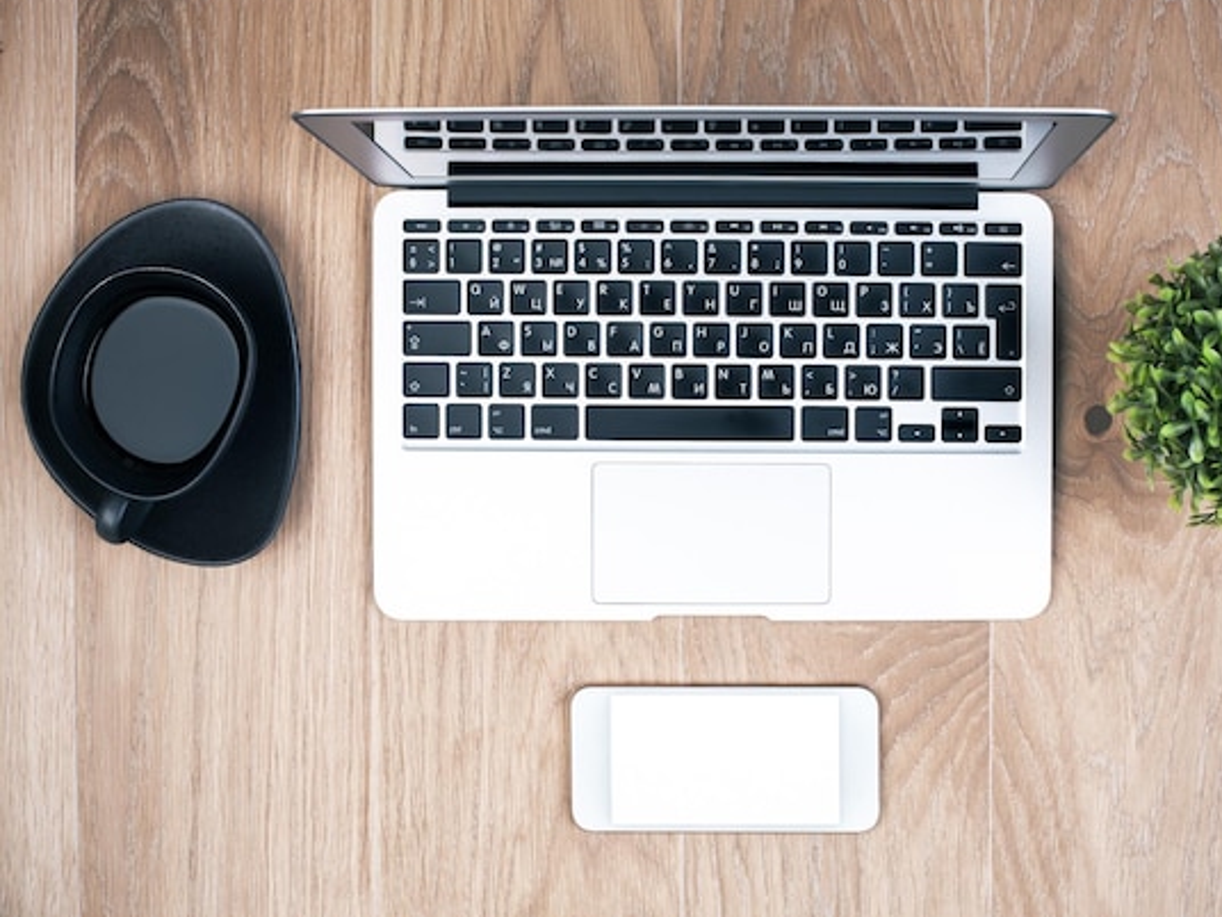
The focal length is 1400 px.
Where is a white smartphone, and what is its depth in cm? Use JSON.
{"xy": [726, 758], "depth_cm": 62.7}
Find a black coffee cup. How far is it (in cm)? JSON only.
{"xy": [149, 388], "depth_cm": 61.6}
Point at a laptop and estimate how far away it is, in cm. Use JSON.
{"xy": [712, 361], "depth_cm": 61.4}
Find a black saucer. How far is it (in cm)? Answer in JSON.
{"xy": [267, 414], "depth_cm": 62.7}
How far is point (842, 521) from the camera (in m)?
0.62
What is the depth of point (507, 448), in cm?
61.5
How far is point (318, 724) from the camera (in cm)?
63.6
